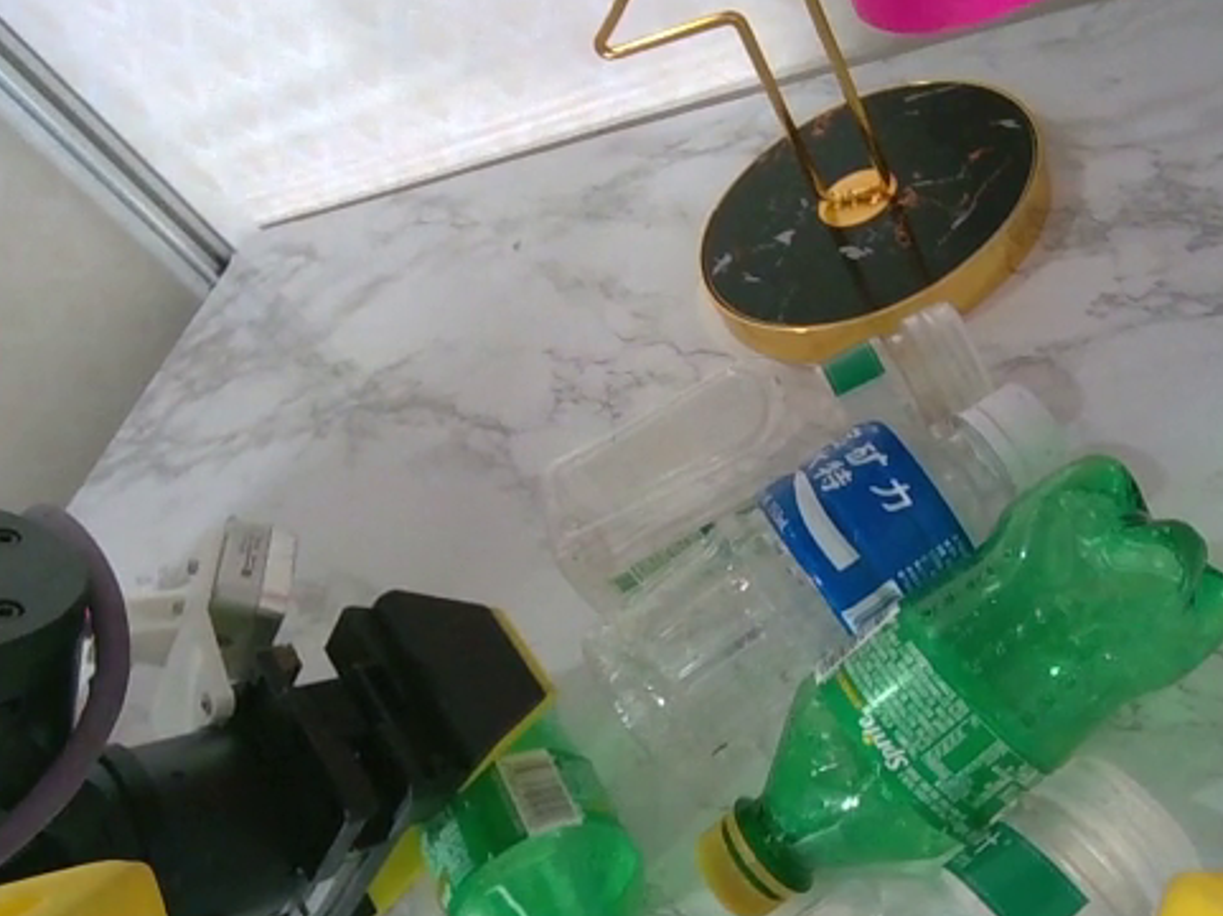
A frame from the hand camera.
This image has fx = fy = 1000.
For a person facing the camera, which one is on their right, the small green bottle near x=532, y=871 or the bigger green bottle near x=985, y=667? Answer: The small green bottle.
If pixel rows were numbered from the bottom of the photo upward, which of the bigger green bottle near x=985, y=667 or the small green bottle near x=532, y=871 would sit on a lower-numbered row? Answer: The small green bottle.
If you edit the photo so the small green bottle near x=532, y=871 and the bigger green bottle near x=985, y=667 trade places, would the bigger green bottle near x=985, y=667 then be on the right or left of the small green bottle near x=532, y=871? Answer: Left.
